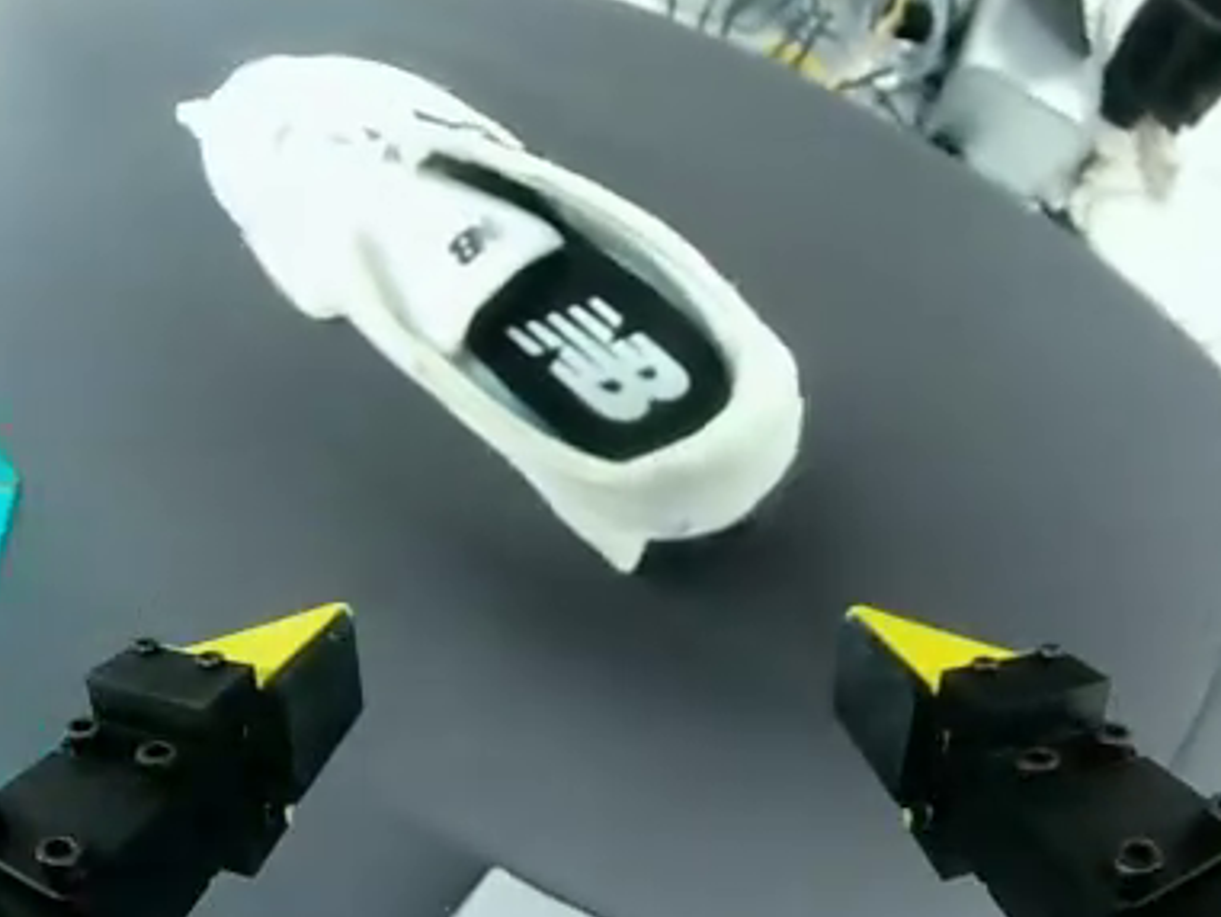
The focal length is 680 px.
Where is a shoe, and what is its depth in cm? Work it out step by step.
Position in the image: (434, 274)
Endpoints: (414, 379), (577, 177)
Span in pixels = √((577 − 414)² + (379 − 177)²) = 260 px
Real span ≈ 7.6 cm
Depth = focal length × real span / span in pixels = 680 × 7.6 / 260 = 19.9 cm
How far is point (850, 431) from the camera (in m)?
0.251
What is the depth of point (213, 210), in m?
0.301
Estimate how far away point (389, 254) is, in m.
0.199
